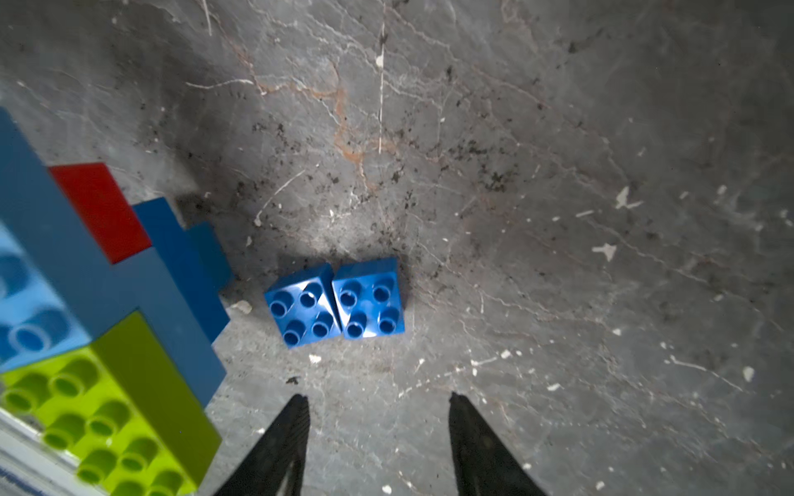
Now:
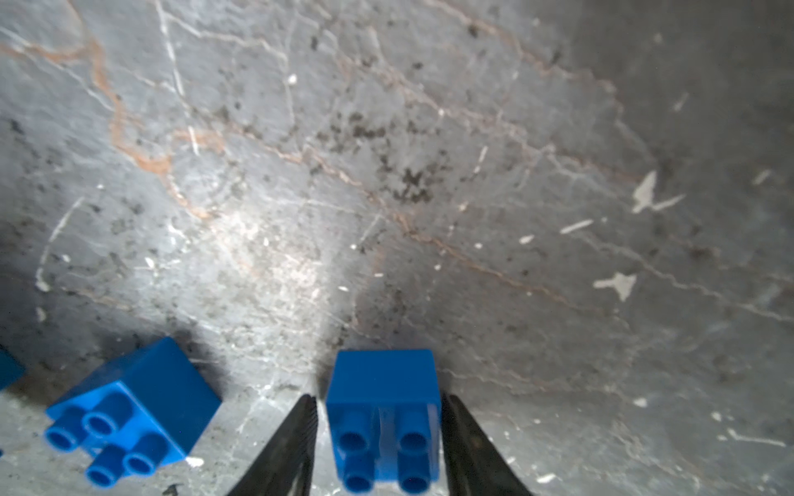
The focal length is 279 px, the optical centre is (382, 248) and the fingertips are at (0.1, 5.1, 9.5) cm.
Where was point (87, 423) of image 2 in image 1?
[298, 299]
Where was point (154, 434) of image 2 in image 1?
[327, 313]
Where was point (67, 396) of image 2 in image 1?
[277, 286]
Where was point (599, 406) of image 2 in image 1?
[591, 332]
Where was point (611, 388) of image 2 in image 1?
[599, 320]
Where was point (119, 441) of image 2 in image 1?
[301, 318]
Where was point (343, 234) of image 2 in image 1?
[452, 206]
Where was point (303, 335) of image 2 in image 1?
[414, 268]
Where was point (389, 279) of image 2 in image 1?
[473, 236]
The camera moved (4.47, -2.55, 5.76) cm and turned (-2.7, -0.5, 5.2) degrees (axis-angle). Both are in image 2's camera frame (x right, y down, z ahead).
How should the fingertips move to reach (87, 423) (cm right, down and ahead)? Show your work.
Match in image 1: (298, 299)
Lens distortion: small
Corrected for the turn = (298, 299) rotated by (2.7, 0.5, -5.2) degrees = (306, 293)
Disparity in x = 306 − 87 = 219 px
Pixels from centre = 306 − 382 = -76 px
Depth = (focal length × move right − pixels from centre × move ahead) / disparity = (279 × 4.47 − (-76) × 5.76) / 219 = (1247.13 − (-437.76)) / 219 = 1684.89 / 219 = 7.7 cm
Right of the camera ≈ -8.2 cm
Down from the camera ≈ 4.5 cm
Offset = (right, down, depth) − fingertips = (-8.2, 4.5, 7.7) − (0.1, 5.1, 9.5) = (-8.3, -0.6, -1.8) cm
If I closed now, would that point be between the fingertips? no
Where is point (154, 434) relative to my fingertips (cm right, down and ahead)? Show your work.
Match in image 1: (327, 313)
Lens distortion: small
Corrected for the turn = (327, 313) rotated by (2.7, 0.5, -5.2) degrees = (336, 304)
Disparity in x = 336 − 154 = 182 px
Pixels from centre = 336 − 382 = -46 px
Depth = (focal length × move right − pixels from centre × move ahead) / disparity = (279 × 4.47 − (-46) × 5.76) / 182 = (1247.13 − (-264.96)) / 182 = 1512.09 / 182 = 8.3 cm
Right of the camera ≈ -6.8 cm
Down from the camera ≈ 5.2 cm
Offset = (right, down, depth) − fingertips = (-6.8, 5.2, 8.3) − (0.1, 5.1, 9.5) = (-6.9, 0.1, -1.2) cm
If I closed now, would that point be between the fingertips? no
